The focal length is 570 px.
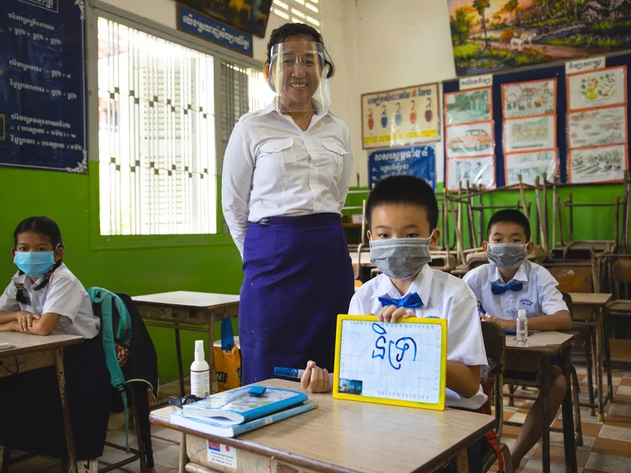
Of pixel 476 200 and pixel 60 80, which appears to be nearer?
pixel 60 80

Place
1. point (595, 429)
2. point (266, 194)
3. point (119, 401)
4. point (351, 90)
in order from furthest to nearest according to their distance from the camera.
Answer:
point (351, 90) → point (595, 429) → point (119, 401) → point (266, 194)

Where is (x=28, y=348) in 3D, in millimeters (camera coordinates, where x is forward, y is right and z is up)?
(2260, -1146, -446)

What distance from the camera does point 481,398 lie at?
1.46 meters

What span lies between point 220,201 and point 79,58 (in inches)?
69.4

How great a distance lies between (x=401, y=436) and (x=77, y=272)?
10.7ft

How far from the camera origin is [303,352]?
194cm

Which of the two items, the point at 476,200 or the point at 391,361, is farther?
the point at 476,200

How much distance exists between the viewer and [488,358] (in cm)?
192

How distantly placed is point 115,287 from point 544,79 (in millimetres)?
4737

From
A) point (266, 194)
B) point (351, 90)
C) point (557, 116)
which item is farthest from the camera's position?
point (351, 90)

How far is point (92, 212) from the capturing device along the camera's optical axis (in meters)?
3.96

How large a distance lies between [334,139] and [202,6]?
11.0 feet

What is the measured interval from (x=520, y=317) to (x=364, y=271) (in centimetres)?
353

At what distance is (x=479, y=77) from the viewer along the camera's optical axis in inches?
249

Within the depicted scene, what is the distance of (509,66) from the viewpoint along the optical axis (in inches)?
242

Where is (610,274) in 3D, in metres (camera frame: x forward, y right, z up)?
(4.97, 2.55, -0.33)

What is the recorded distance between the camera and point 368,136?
7092 millimetres

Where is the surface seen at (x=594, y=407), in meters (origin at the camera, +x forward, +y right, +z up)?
(3.65, 1.77, -1.09)

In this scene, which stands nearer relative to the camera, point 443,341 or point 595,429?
point 443,341

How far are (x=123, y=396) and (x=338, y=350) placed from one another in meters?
1.72

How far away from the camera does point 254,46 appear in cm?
553

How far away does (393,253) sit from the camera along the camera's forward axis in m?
1.52
